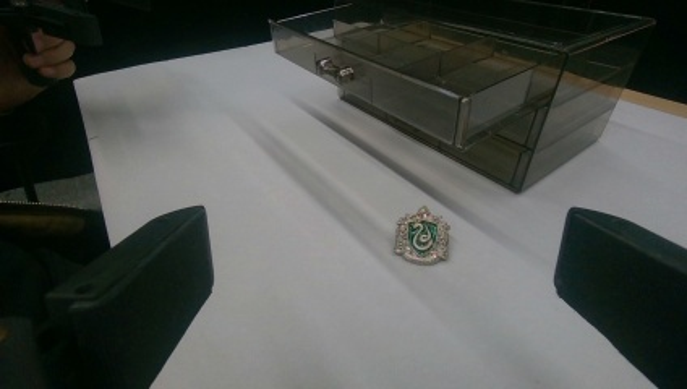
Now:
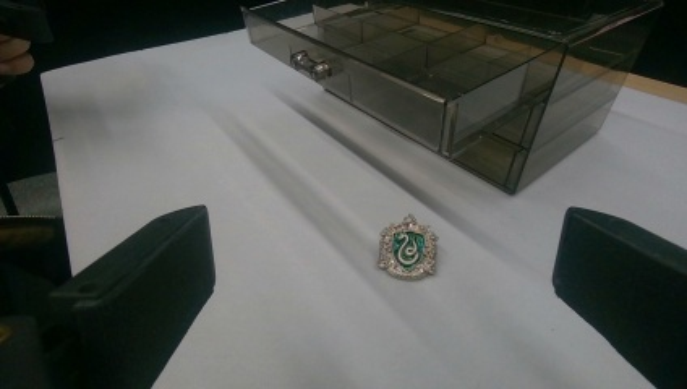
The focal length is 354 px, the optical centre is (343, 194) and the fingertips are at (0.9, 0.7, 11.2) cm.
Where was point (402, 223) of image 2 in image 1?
[417, 214]
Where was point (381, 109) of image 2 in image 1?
[398, 110]
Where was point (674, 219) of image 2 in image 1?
[671, 218]
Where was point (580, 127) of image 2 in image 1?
[581, 133]
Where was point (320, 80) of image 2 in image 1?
[343, 83]
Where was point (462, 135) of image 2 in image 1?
[474, 131]
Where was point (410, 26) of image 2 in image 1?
[422, 41]
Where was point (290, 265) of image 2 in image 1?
[312, 250]
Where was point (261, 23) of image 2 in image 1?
[288, 34]
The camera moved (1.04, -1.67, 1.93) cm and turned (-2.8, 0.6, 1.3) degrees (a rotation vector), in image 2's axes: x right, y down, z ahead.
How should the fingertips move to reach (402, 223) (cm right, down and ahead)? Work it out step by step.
In image 1: (417, 214)
Lens distortion: small
Without the rotation = (417, 214) rotated by (2.8, -0.6, -1.3) degrees = (413, 195)
Disparity in y = 195 - 223 = -28 px
Pixels from centre = 195 - 194 = 1 px
Depth = (focal length * move down - pixels from centre * move ahead) / disparity = (354 * (-1.67) - 1 * 1.93) / (-28) = (-591.18 - 1.93) / (-28) = -593.11 / (-28) = 21.2 cm
Right of the camera = (x - centre x) * depth / focal length = (402 - 343) * 21.2 / 354 = 3.5 cm
Down from the camera = (y - centre y) * depth / focal length = (223 - 194) * 21.2 / 354 = 1.7 cm
Offset = (right, down, depth) - fingertips = (3.5, 1.7, 21.2) - (0.9, 0.7, 11.2) = (2.6, 1.0, 10.0) cm
If I closed now, would that point be between the fingertips? no
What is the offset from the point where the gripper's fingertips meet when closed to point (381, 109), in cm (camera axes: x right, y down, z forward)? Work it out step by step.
In image 1: (398, 110)
Lens distortion: small
Without the rotation = (398, 110) rotated by (2.8, -0.6, -1.3) degrees = (393, 90)
Disparity in y = 90 - 109 = -19 px
Pixels from centre = 90 - 194 = -104 px
Depth = (focal length * move down - pixels from centre * move ahead) / disparity = (354 * (-1.67) - (-104) * 1.93) / (-19) = (-591.18 - (-200.72)) / (-19) = -390.46 / (-19) = 20.6 cm
Right of the camera = (x - centre x) * depth / focal length = (381 - 343) * 20.6 / 354 = 2.2 cm
Down from the camera = (y - centre y) * depth / focal length = (109 - 194) * 20.6 / 354 = -4.9 cm
Offset = (right, down, depth) - fingertips = (2.2, -4.9, 20.6) - (0.9, 0.7, 11.2) = (1.3, -5.6, 9.4) cm
If I closed now, would that point be between the fingertips? no
